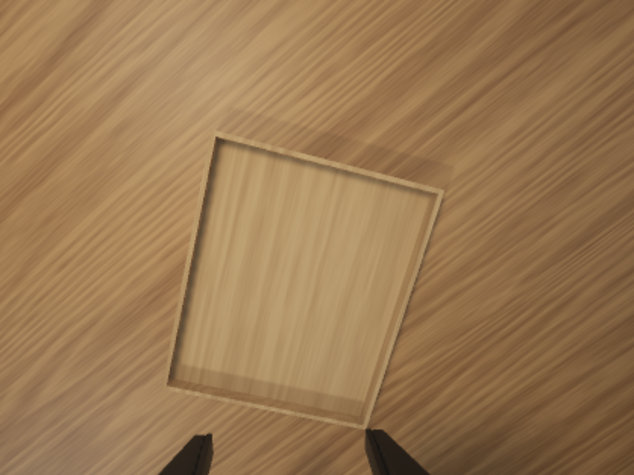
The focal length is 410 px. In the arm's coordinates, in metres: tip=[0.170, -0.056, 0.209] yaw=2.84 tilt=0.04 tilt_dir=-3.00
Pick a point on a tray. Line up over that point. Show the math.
Tray: pixel (295, 281)
Spot straight below the gripper: (275, 291)
Offset right in the picture ≈ 0.015 m
Offset up in the picture ≈ 0.008 m
Picture right, in the arm's axes = (cos(yaw), sin(yaw)) = (cos(2.84), sin(2.84)) = (-0.955, 0.297)
Picture up, in the arm's axes = (-sin(yaw), cos(yaw)) = (-0.297, -0.955)
Move = offset right × picture right + offset up × picture up = 0.015 × (-0.955, 0.297) + 0.008 × (-0.297, -0.955) = (-0.017, -0.003) m
Goal = tip + move = (0.170, -0.056) + (-0.017, -0.003) = (0.153, -0.059) m
Length of the move = √((-0.017)² + (-0.003)²) = 0.017 m
Already lined up (within 0.02 m)? 0.017 < 0.02, so yes
